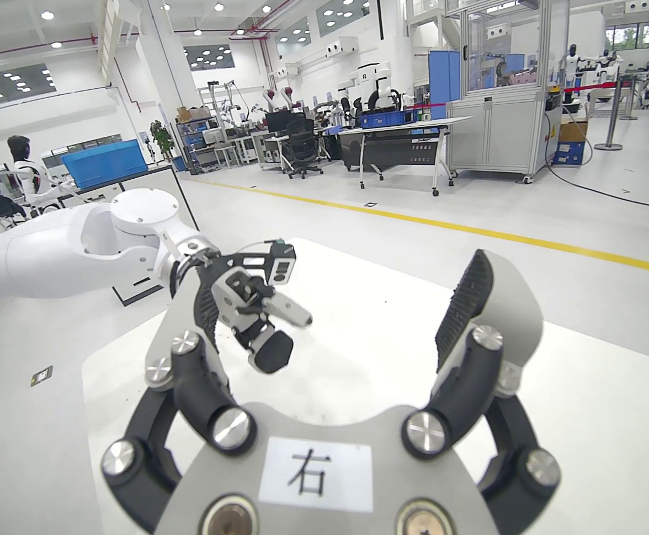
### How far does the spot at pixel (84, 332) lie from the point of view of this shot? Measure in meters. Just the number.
1.9

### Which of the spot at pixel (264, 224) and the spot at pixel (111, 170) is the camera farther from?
spot at pixel (264, 224)

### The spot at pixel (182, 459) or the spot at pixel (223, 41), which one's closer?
spot at pixel (182, 459)

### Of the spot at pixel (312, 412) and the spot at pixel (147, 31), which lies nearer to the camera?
spot at pixel (312, 412)

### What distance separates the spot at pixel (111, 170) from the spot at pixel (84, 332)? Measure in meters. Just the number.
1.2

